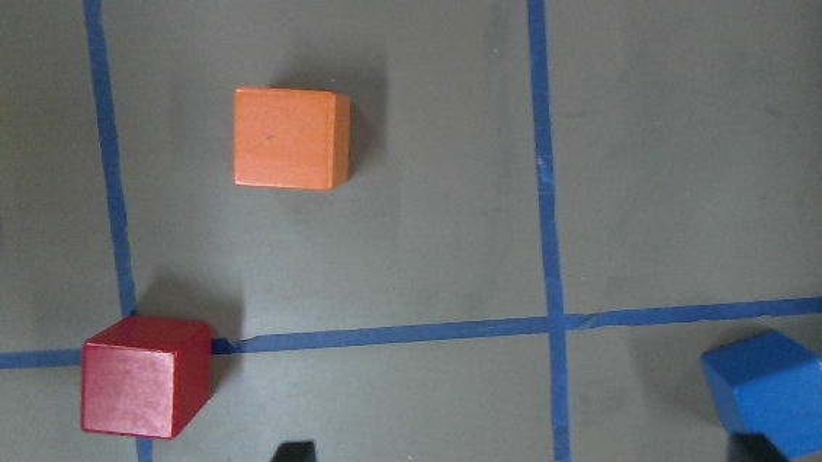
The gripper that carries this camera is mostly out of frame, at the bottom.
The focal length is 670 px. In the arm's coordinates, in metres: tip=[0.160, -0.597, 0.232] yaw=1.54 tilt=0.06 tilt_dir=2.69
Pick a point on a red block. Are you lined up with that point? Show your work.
Red block: at (147, 365)
Spot straight below the gripper: (483, 289)
Offset right in the image ≈ -0.173 m
Offset up in the image ≈ -0.025 m
Image right, in the arm's axes = (cos(yaw), sin(yaw)) = (cos(1.54), sin(1.54)) = (0.031, 1.000)
Image up, in the arm's axes = (-sin(yaw), cos(yaw)) = (-1.000, 0.031)
Move = offset right × image right + offset up × image up = -0.173 × (0.031, 1.000) + (-0.025) × (-1.000, 0.031) = (0.020, -0.174) m
Goal = tip + move = (0.160, -0.597) + (0.020, -0.174) = (0.180, -0.771) m
Distance to move = √(0.020² + (-0.174)²) = 0.175 m
Lined up (within 0.02 m)? 0.175 ≥ 0.02, so no
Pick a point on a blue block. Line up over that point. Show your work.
Blue block: at (770, 384)
Spot straight below the gripper: (483, 289)
Offset right in the image ≈ 0.145 m
Offset up in the image ≈ -0.046 m
Image right, in the arm's axes = (cos(yaw), sin(yaw)) = (cos(1.54), sin(1.54)) = (0.031, 1.000)
Image up, in the arm's axes = (-sin(yaw), cos(yaw)) = (-1.000, 0.031)
Move = offset right × image right + offset up × image up = 0.145 × (0.031, 1.000) + (-0.046) × (-1.000, 0.031) = (0.050, 0.144) m
Goal = tip + move = (0.160, -0.597) + (0.050, 0.144) = (0.210, -0.453) m
Distance to move = √(0.050² + 0.144²) = 0.152 m
Lined up to begin with (within 0.02 m)? 0.152 ≥ 0.02, so no
